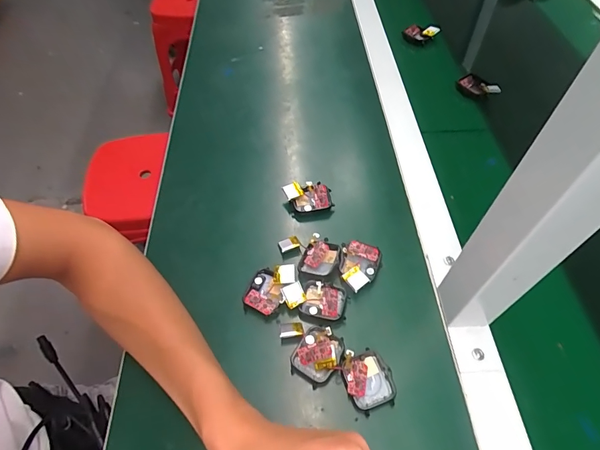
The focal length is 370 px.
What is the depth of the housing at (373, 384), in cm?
31.8
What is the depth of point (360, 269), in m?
0.368
